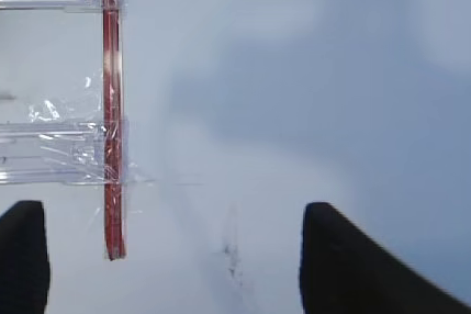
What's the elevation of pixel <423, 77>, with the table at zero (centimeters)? 0.0cm
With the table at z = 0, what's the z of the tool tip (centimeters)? 21.1cm
